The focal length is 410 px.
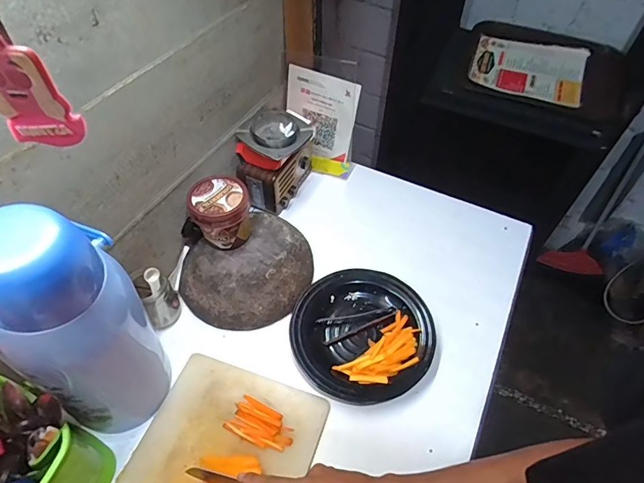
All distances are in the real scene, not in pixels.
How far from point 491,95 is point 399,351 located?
855 mm

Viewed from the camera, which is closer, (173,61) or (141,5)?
(141,5)

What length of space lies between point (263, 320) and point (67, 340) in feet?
1.074

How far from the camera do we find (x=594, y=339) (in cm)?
164.6

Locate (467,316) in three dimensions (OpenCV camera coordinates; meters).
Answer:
(0.253, 0.131, 0.710)

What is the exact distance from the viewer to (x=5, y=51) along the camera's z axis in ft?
0.461

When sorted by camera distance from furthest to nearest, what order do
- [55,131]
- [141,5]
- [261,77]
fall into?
[261,77], [141,5], [55,131]

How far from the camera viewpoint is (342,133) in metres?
0.876

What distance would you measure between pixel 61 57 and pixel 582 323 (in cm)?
189.2

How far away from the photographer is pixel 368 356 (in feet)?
2.070

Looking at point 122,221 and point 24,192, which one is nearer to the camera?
point 24,192

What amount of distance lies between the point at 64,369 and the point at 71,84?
295mm

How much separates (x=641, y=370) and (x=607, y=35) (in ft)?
4.036

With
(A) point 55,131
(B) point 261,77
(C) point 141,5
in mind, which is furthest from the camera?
(B) point 261,77

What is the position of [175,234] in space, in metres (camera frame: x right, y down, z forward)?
(-0.247, -0.012, 0.707)

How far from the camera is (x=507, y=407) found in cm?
144.5

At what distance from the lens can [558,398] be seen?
4.947 ft

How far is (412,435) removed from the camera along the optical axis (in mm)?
587

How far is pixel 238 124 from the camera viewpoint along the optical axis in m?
0.765

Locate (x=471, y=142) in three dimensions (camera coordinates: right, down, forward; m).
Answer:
(0.496, -0.328, 1.358)

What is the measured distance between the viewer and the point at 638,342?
1.581m

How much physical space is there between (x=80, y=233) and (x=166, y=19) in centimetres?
32.6
